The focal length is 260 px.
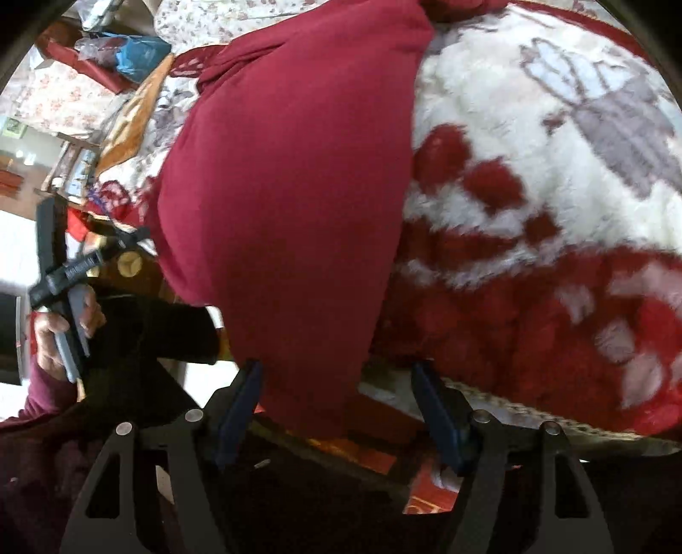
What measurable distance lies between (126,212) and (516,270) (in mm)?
581

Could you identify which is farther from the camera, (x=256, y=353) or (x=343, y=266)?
(x=256, y=353)

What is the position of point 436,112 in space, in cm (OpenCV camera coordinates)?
(4.4, -8.0, 9.0)

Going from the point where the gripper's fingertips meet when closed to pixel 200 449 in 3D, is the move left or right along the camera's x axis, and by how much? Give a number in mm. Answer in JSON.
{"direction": "left", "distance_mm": 44}

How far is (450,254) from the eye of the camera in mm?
95

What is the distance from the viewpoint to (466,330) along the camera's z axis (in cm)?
9.7

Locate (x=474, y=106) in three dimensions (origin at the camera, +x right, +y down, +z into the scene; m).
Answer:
(0.061, -0.083, 0.082)

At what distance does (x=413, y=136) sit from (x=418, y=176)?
1.9 cm

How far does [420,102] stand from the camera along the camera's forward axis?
0.093m

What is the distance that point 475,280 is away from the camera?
0.092m

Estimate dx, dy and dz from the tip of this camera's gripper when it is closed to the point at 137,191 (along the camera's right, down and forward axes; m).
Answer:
(-0.385, -0.232, 0.240)

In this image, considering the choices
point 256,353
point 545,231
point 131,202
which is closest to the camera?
point 545,231

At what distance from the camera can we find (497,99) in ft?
0.251

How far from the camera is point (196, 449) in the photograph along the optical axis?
6.1 centimetres

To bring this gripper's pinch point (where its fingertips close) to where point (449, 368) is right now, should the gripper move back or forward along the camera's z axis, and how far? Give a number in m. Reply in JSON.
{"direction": "back", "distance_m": 0.025}

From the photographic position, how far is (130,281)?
57.5 cm

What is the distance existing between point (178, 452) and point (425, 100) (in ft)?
0.547

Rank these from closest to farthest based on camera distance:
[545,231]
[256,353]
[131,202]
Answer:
[545,231] < [256,353] < [131,202]

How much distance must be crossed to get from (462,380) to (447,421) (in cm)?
3.3

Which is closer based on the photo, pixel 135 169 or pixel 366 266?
pixel 366 266

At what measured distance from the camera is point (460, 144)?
0.085 m

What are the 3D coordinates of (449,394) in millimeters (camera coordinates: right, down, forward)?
(42, 38, 87)

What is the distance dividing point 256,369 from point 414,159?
4.45 inches

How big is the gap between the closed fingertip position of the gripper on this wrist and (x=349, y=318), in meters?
0.033

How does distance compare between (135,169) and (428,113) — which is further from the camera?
(135,169)

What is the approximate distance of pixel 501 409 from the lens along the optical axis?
9.2cm

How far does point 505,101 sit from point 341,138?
3.11 inches
